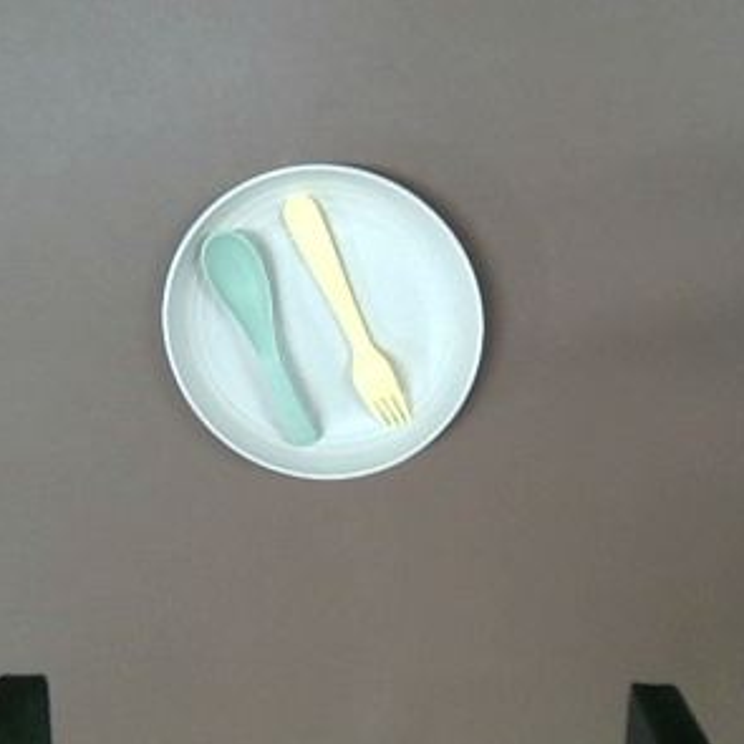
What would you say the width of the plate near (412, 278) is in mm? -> 200 mm
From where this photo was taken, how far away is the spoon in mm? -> 607 mm
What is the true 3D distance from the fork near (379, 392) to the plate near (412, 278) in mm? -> 75 mm
